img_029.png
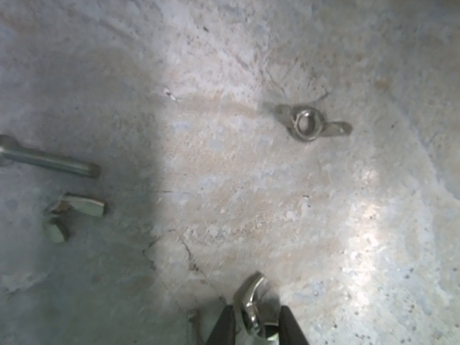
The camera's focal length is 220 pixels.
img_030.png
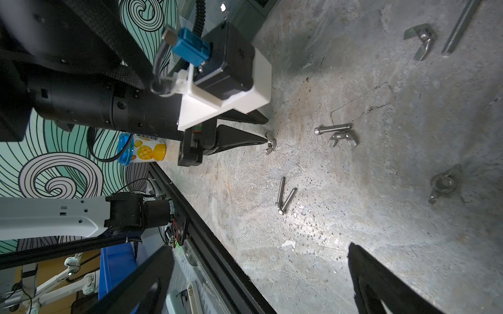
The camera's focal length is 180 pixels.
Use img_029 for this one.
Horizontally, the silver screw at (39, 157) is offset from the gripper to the left.
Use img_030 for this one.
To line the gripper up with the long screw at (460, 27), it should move 145 mm right and 108 mm up.
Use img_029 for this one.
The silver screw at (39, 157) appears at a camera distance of 93 mm.
